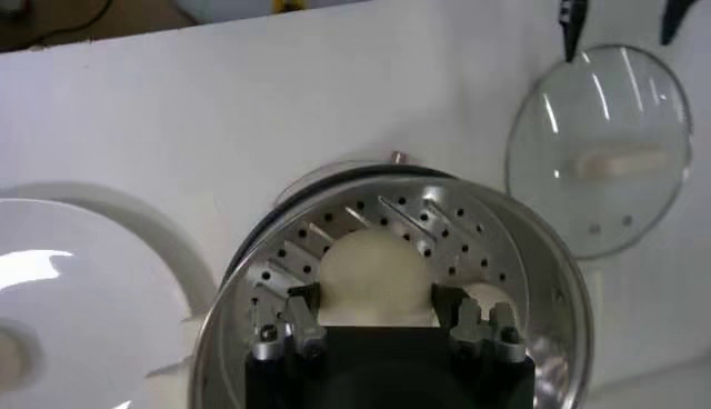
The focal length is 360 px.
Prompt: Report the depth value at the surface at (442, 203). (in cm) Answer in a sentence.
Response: That's 30.8 cm.

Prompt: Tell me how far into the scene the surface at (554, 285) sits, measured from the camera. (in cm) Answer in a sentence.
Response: It's roughly 29.5 cm from the lens.

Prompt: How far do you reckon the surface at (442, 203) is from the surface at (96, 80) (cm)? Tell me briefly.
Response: Roughly 37.1 cm in a straight line.

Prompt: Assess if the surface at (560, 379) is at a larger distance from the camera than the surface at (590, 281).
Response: No

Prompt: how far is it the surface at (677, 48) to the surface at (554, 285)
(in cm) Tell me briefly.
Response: approx 42.3 cm

